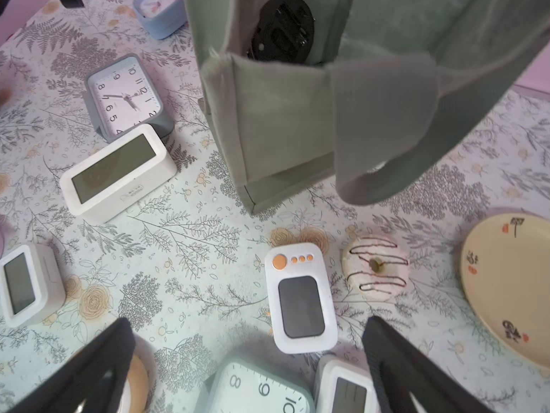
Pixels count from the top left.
Question: How far forward along the tool axis does the plate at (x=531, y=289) sit relative to the gripper's fingertips? Report lengths in mm. Return JSON.
Answer: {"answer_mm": 137}

Question: In which direction and by how much should the end effector translate sideways to align with the orange-button alarm clock? Report lengths in mm. Return JSON. Positive means right.
Answer: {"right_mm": 54}

Question: What is the separation between the fingertips and the doughnut? Report lengths in mm. Return JSON.
Answer: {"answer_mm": 227}

Question: Should you shift left or right to be lined up with the plate? Return JSON.
Answer: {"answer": "right"}

